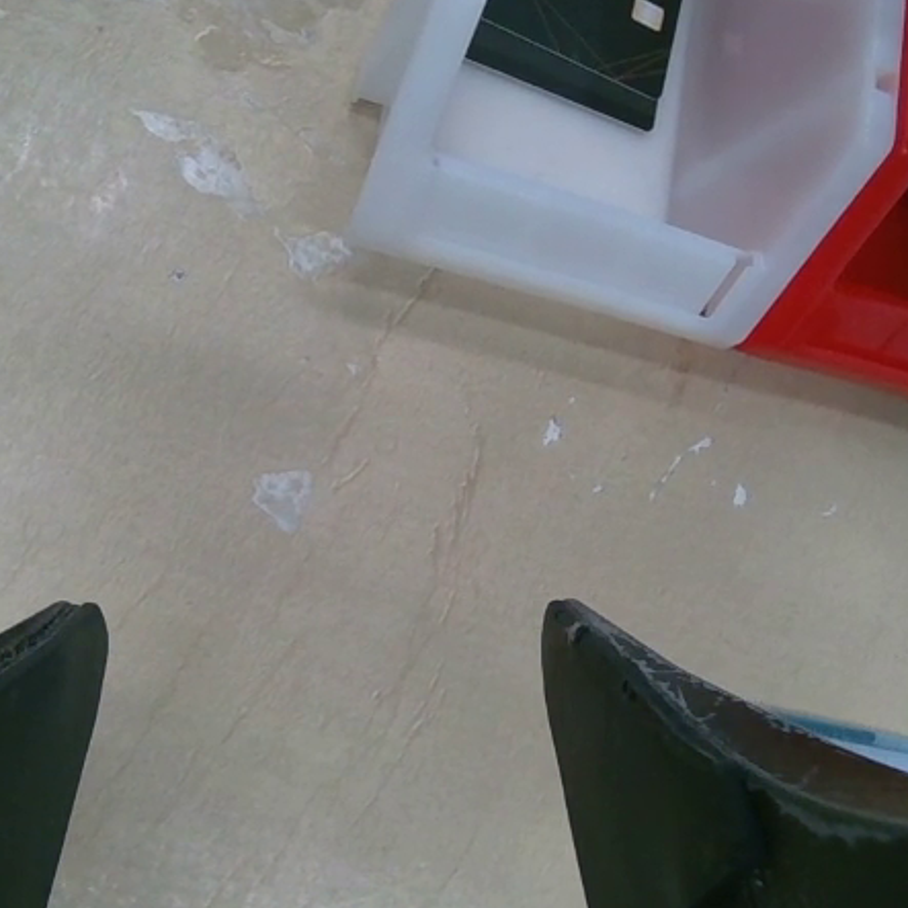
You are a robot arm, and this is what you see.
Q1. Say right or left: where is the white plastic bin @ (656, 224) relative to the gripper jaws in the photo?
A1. right

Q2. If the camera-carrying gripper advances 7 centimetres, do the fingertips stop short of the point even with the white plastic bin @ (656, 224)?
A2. yes

